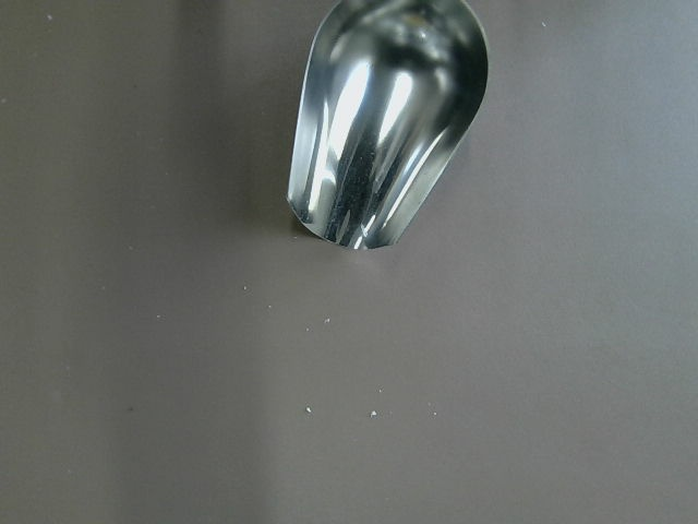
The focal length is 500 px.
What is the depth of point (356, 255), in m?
0.31
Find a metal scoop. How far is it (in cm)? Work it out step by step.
Pixel: (396, 73)
Edge pixels: (300, 106), (463, 133)
Apparent size = √((463 - 300)² + (133 - 106)²) = 165 px
Actual size ≈ 9.1 cm
Distance from the camera = focal length × actual size / apparent size = 500 × 9.1 / 165 = 27.6 cm
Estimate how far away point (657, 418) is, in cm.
31.3
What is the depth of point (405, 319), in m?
0.31
